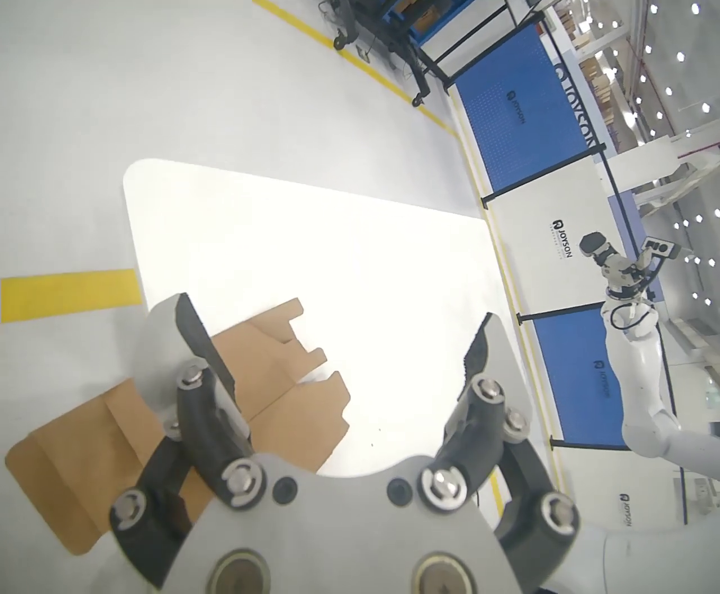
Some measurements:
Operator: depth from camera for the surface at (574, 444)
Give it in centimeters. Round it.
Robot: ~285 centimeters
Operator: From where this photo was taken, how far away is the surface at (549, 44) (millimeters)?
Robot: ~2449 millimeters
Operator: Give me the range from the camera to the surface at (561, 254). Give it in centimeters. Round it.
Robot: ~270 centimeters
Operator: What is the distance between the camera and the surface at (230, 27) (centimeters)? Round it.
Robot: ~111 centimeters
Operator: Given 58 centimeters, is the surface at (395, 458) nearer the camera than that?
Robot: yes
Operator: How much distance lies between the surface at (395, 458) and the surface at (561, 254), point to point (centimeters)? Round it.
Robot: ~329 centimeters
